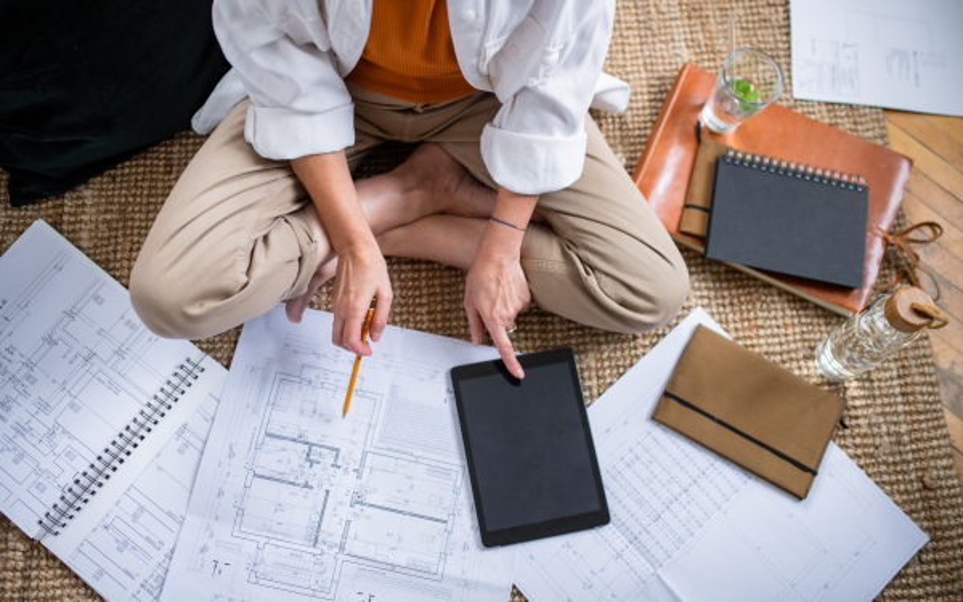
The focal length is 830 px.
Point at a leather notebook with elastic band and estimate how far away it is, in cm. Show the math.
Location: (750, 411)
Endpoints: (676, 368), (822, 455)
Span in pixels = √((822 − 676)² + (455 − 368)²) = 170 px
Physical span ≈ 22.1 cm
Depth = focal length × physical span ÷ span in pixels = 830 × 22.1 ÷ 170 = 107.9 cm
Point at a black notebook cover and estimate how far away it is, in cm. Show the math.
Location: (788, 220)
Endpoints: (713, 196), (865, 244)
Span in pixels = √((865 − 713)² + (244 − 196)²) = 159 px
Physical span ≈ 21.5 cm
Depth = focal length × physical span ÷ span in pixels = 830 × 21.5 ÷ 159 = 112.2 cm
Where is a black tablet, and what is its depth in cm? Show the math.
Location: (528, 448)
Endpoints: (499, 360), (549, 535)
Span in pixels = √((549 − 499)² + (535 − 360)²) = 182 px
Physical span ≈ 23.3 cm
Depth = focal length × physical span ÷ span in pixels = 830 × 23.3 ÷ 182 = 106.3 cm
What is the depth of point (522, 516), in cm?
104.1
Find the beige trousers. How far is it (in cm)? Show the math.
Location: (275, 239)
Endpoints: (154, 230), (665, 230)
Span in pixels = 665 − 154 = 511 px
Physical span ≈ 60.9 cm
Depth = focal length × physical span ÷ span in pixels = 830 × 60.9 ÷ 511 = 98.9 cm
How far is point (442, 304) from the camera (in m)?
1.121
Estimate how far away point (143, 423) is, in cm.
105.4
